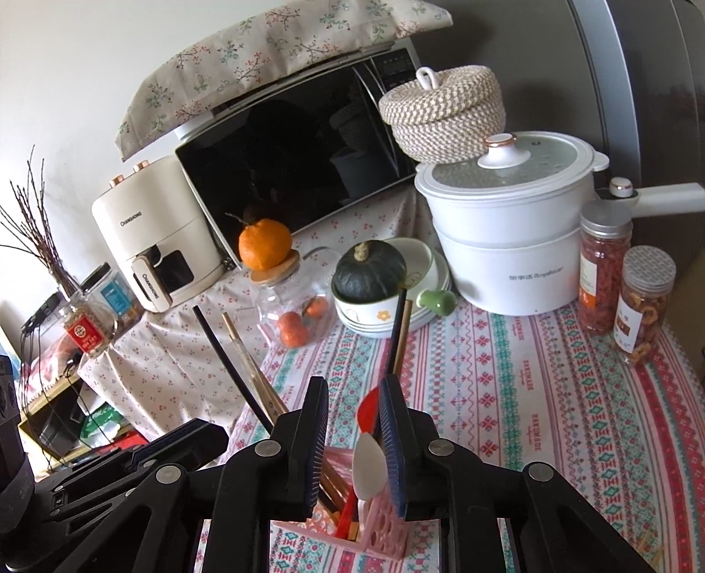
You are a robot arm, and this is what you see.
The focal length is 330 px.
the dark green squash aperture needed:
106 millimetres
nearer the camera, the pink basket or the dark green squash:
the pink basket
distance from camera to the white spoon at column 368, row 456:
178 millimetres
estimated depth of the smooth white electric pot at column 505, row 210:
292 millimetres
